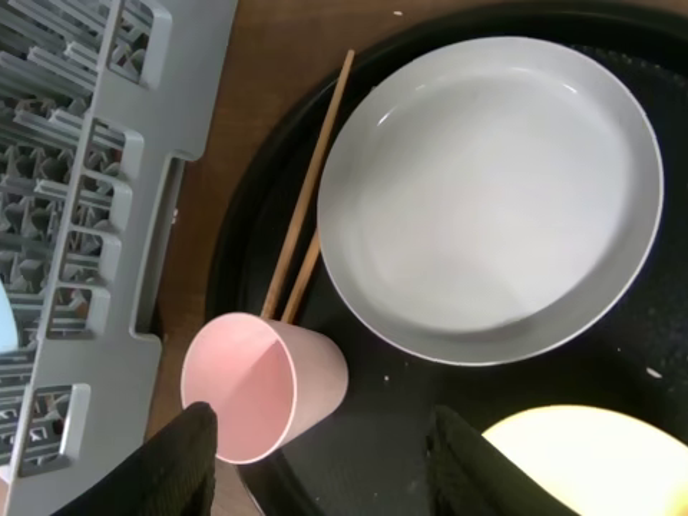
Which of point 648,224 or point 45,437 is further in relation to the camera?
point 45,437

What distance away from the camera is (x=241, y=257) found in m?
0.352

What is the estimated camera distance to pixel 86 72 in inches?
15.66

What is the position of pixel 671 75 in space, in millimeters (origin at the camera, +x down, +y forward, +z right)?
(-93, 245, 167)

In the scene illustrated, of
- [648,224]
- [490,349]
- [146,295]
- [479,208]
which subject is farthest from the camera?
[146,295]

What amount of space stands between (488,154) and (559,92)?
0.159 ft

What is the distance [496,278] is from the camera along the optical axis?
0.271m

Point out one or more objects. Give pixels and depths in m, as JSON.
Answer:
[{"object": "pink cup", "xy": [263, 387], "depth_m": 0.279}]

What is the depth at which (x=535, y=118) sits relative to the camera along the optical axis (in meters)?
0.272

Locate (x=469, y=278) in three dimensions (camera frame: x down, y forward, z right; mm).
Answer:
(12, 278, 73)

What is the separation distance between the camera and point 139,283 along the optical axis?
35.4 centimetres

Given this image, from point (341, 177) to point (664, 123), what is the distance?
0.179 m

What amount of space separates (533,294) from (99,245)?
298 mm

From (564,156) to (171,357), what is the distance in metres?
0.321

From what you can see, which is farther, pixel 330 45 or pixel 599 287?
pixel 330 45

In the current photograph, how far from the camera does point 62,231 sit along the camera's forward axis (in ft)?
0.988

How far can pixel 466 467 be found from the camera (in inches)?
2.74

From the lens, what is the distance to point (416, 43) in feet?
0.977
